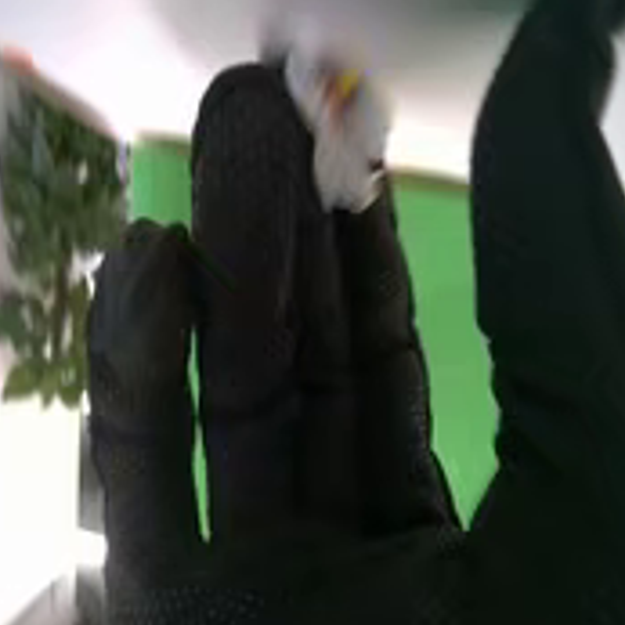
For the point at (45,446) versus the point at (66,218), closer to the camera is the point at (66,218).
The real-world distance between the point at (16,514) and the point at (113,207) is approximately 1.3 m.
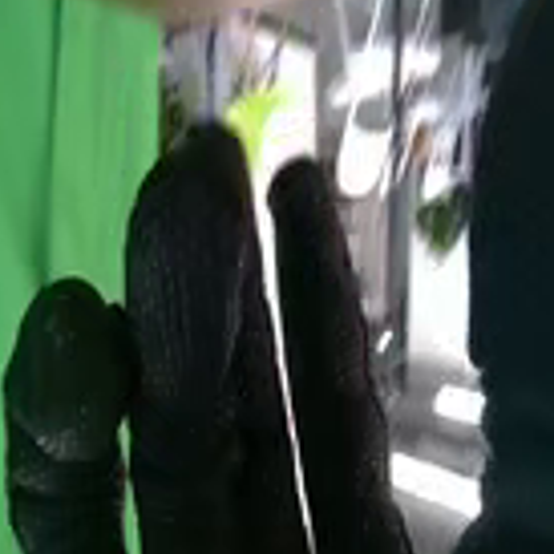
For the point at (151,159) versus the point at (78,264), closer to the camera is the point at (78,264).
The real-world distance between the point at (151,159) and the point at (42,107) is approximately 0.3 m.
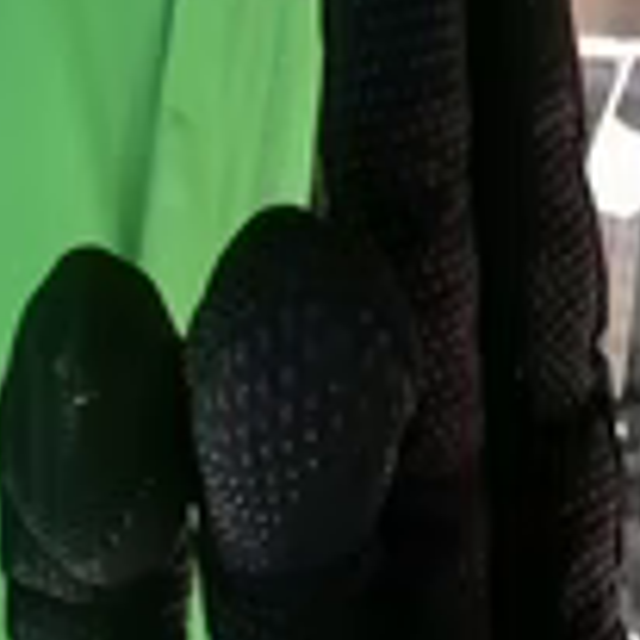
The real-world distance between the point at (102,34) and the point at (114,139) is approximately 0.1 m.
